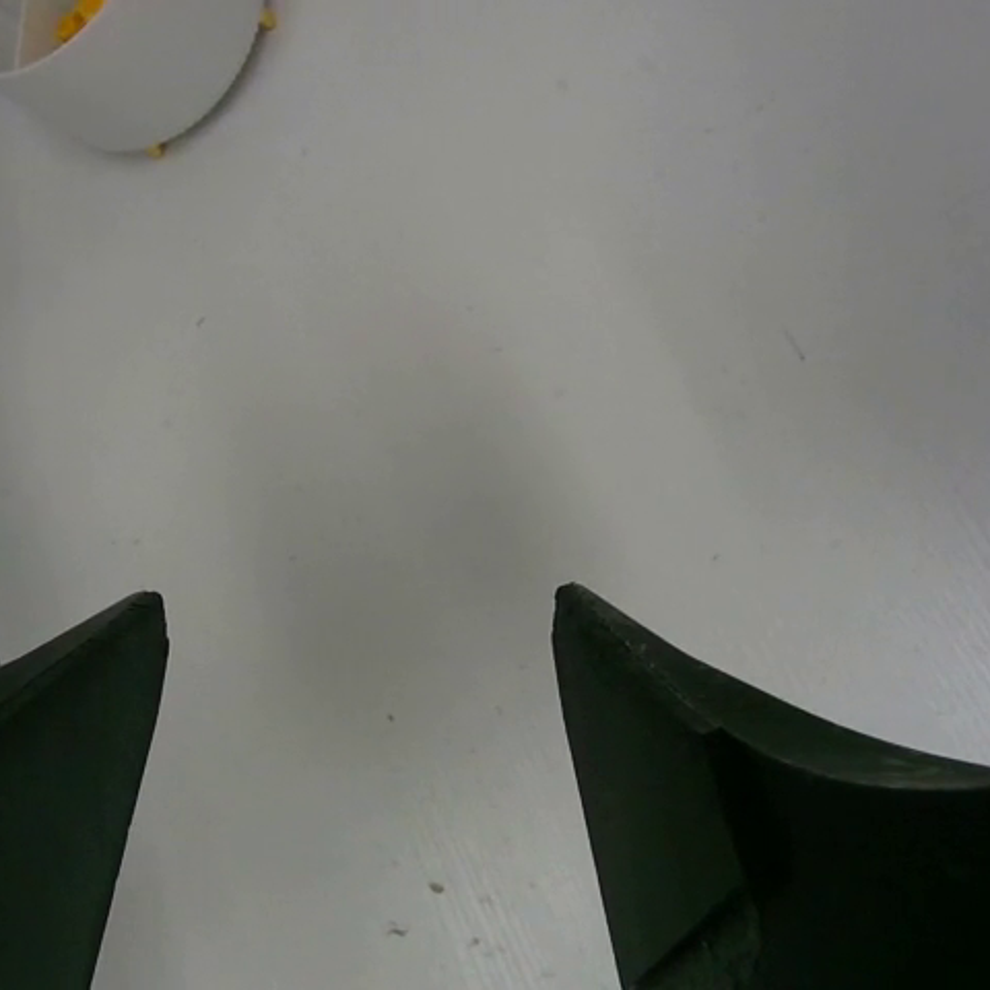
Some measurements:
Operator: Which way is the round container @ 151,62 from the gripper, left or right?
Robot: left
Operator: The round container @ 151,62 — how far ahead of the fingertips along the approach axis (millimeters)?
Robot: 308
